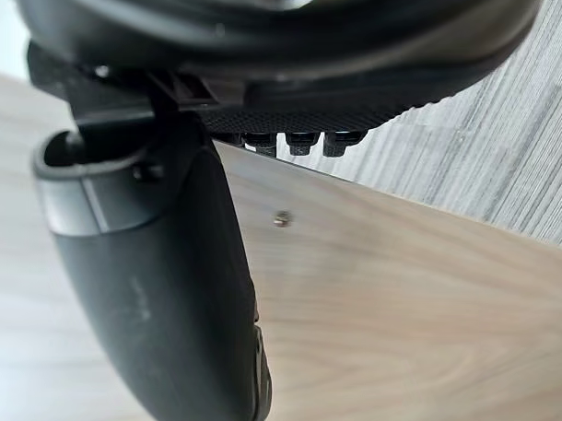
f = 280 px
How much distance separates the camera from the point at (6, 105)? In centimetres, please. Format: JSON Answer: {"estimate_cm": 9.5}
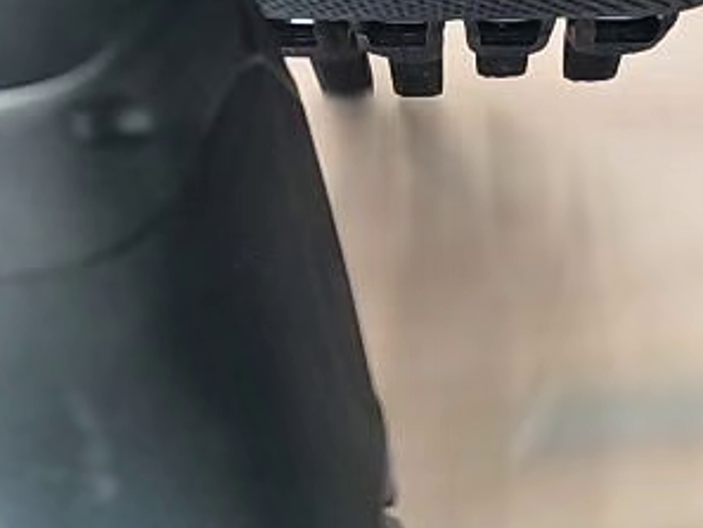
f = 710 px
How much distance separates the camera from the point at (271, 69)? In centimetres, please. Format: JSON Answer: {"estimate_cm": 6.2}
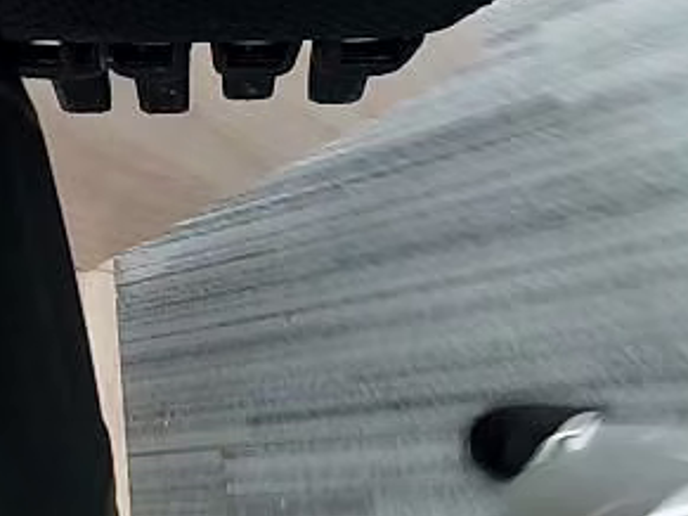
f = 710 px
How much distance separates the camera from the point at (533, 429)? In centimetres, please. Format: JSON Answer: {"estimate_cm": 60.2}
